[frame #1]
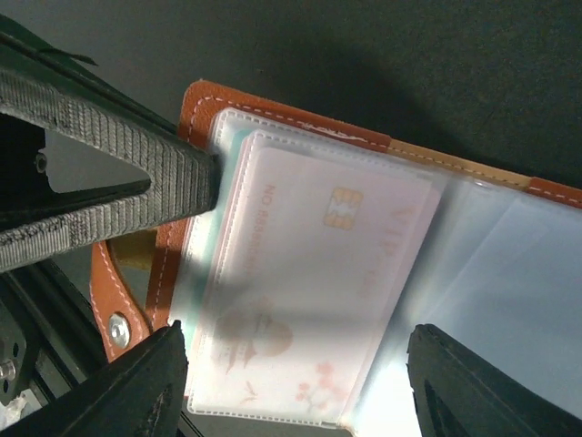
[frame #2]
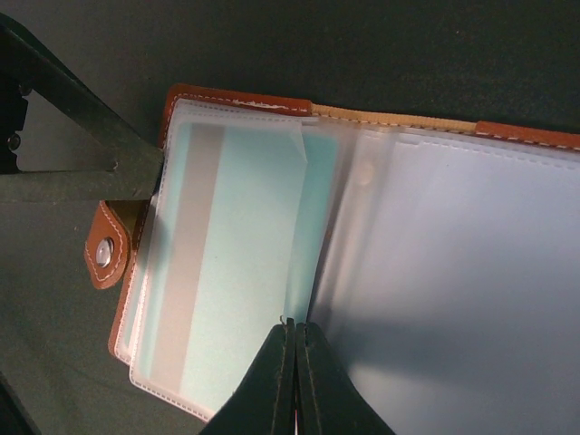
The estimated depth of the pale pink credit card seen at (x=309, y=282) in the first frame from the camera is 4 inches.
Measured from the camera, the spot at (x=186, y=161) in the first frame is 4 inches away.
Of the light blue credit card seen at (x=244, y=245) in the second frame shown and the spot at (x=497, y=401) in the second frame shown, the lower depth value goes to the spot at (x=497, y=401) in the second frame shown.
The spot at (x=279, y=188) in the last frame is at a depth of 4 inches.
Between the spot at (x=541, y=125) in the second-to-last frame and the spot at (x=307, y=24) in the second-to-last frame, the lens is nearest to the spot at (x=541, y=125) in the second-to-last frame.
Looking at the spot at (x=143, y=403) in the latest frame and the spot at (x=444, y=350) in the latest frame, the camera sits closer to the spot at (x=444, y=350) in the latest frame.
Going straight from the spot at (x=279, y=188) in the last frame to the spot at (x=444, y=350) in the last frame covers 2 inches.
